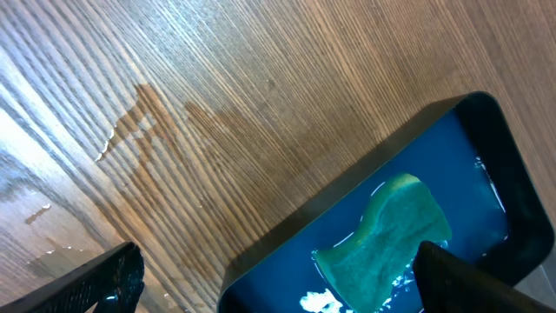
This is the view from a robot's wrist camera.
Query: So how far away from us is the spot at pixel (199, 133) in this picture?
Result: 21.6 cm.
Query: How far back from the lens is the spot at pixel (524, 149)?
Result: 28.7 cm.
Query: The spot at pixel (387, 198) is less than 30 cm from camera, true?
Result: Yes.
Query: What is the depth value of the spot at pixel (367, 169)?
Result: 22.7 cm.
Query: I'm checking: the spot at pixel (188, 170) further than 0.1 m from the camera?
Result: Yes.
